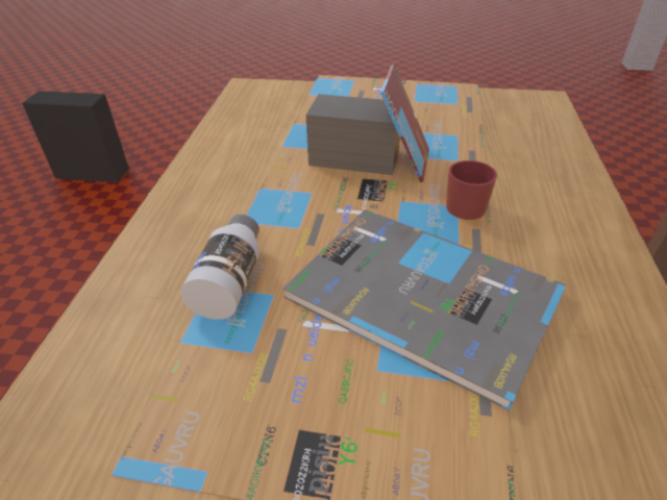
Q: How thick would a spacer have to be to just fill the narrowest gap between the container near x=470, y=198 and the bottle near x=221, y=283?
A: 7.7 inches.
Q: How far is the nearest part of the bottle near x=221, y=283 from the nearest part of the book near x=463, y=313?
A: 1.2 inches.
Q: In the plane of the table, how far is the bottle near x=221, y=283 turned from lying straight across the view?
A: 80°.
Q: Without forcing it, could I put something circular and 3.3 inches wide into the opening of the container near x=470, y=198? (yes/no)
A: No.
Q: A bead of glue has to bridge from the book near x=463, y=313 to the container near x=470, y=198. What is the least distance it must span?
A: 2.0 inches.
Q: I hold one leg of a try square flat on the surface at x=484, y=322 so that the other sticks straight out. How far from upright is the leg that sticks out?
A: 0°.
